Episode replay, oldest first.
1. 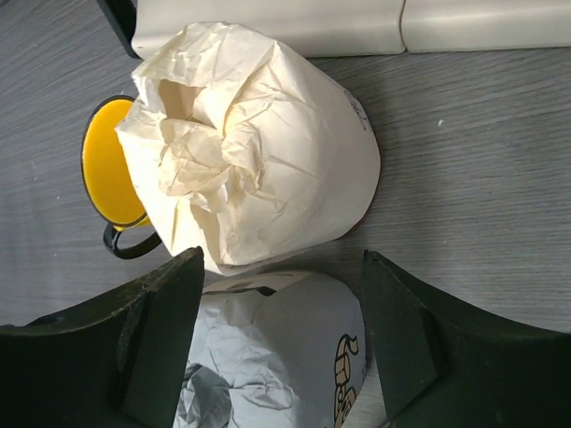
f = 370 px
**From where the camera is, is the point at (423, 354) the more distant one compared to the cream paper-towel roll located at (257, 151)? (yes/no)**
No

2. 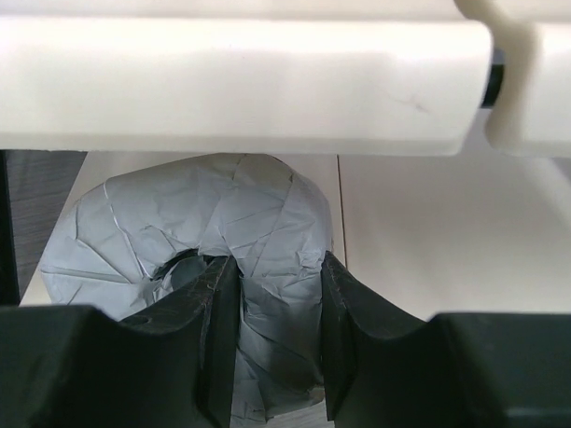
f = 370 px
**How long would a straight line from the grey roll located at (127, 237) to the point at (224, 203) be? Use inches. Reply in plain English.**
Close to 1.4 inches.

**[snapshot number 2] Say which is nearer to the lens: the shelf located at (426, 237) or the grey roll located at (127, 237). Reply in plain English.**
The grey roll is closest.

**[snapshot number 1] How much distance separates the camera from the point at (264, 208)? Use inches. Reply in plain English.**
It's 6.0 inches away.

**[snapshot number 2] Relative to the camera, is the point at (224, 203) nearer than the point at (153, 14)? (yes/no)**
No

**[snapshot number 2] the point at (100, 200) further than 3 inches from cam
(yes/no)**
Yes

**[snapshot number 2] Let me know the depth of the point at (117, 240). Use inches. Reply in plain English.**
About 5.1 inches from the camera.

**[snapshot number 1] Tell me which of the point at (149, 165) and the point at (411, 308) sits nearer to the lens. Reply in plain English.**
That's the point at (411, 308).

